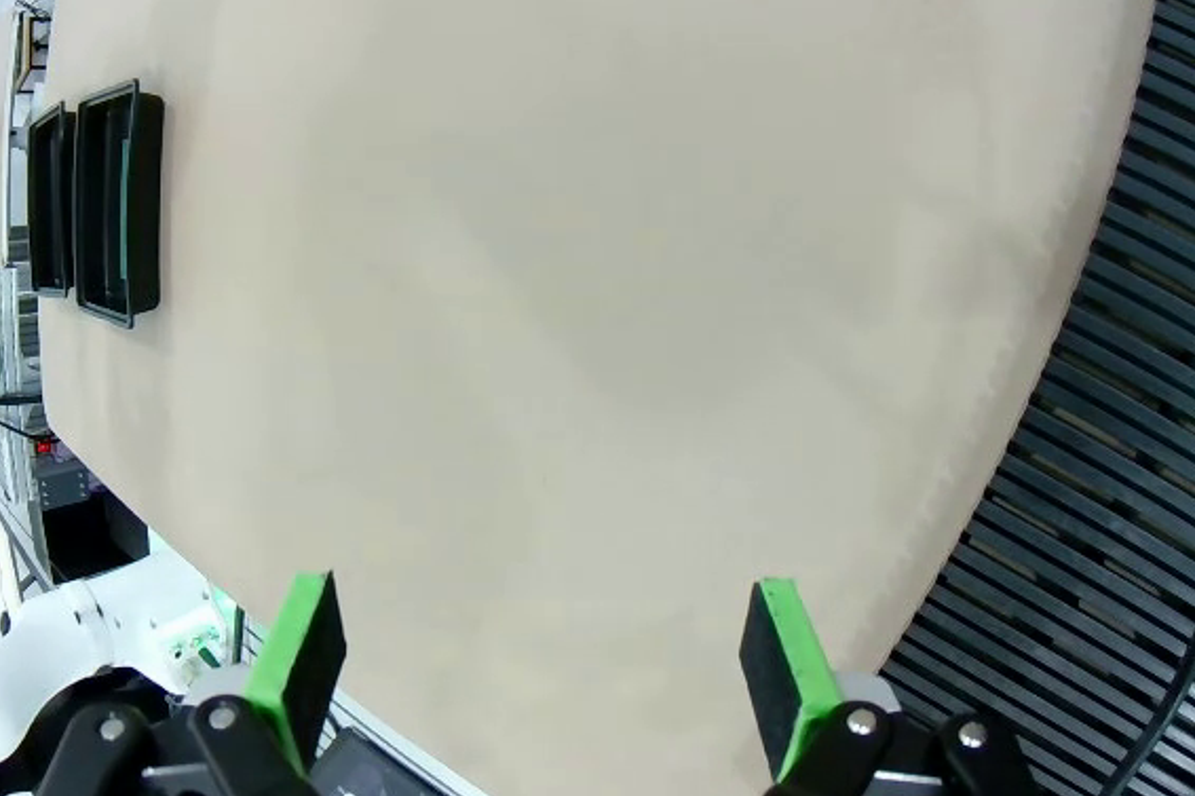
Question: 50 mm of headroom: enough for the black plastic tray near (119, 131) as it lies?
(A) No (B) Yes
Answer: (B)

